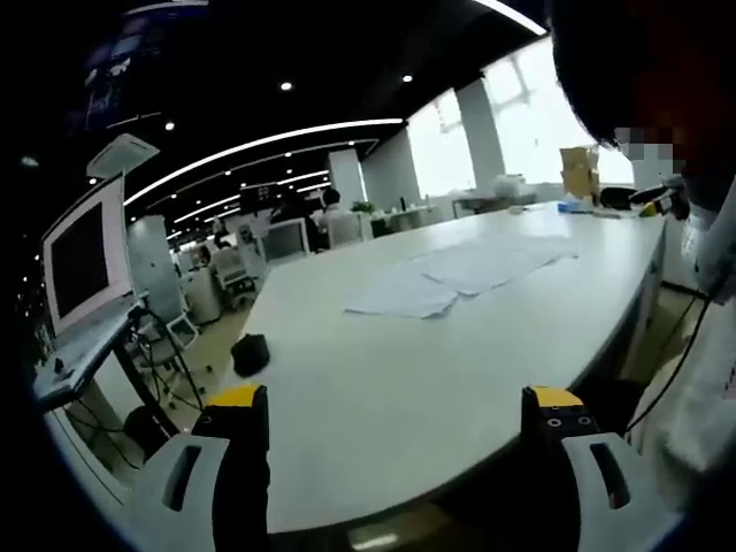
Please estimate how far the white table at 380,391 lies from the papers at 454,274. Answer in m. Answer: 0.35
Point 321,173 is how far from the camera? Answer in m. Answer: 6.15
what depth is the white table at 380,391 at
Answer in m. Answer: 0.23
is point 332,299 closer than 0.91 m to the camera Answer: Yes.
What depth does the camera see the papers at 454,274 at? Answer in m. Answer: 0.51
